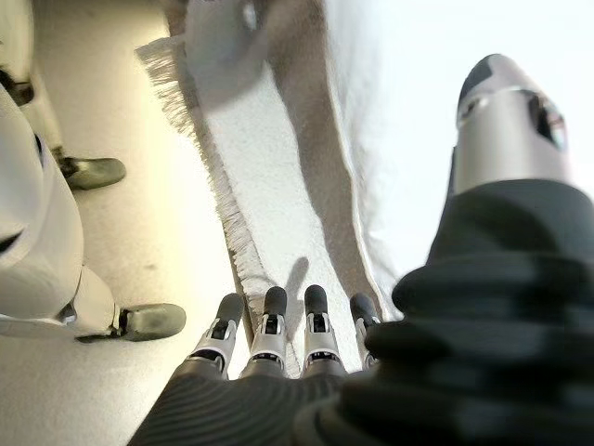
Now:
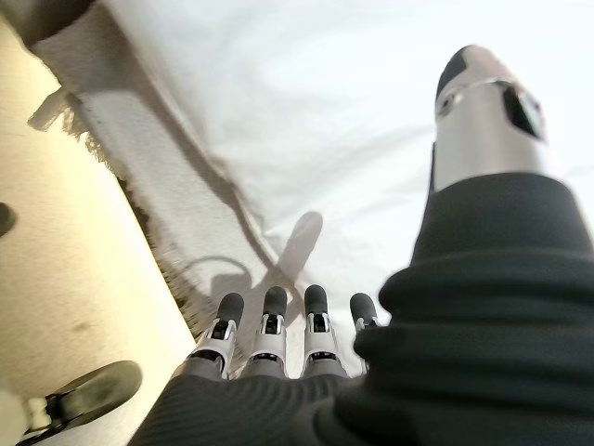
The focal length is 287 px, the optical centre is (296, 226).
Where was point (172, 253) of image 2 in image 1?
[241, 219]
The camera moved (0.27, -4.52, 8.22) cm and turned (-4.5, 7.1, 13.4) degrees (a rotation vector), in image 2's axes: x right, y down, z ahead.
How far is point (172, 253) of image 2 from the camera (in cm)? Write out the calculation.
In image 1: (241, 219)
Lens distortion: small
Corrected for the turn = (241, 219) rotated by (4.5, -7.1, -13.4) degrees = (200, 214)
Disparity in y = 214 - 253 = -39 px
Pixels from centre = 214 - 226 = -12 px
Depth = (focal length * move down - pixels from centre * move ahead) / disparity = (287 * (-4.52) - (-12) * 8.22) / (-39) = (-1297.24 - (-98.64)) / (-39) = -1198.6 / (-39) = 30.7 cm
